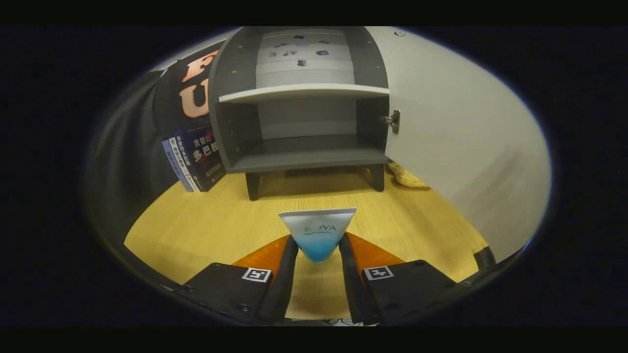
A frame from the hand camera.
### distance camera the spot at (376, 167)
0.511m

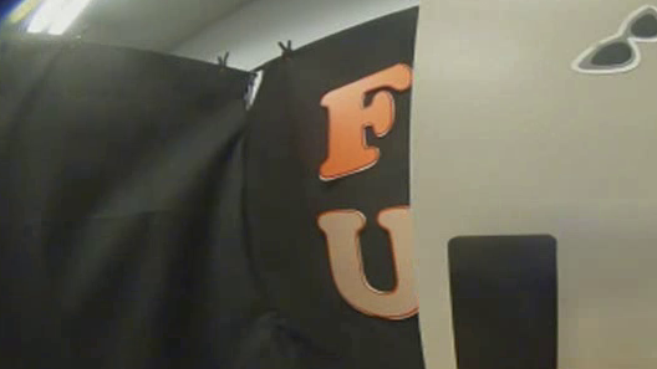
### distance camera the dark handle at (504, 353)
0.106m

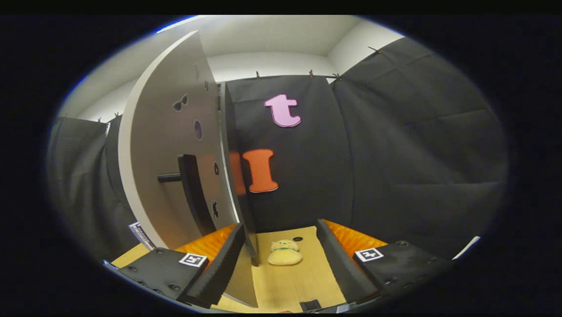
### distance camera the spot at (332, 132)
0.913m

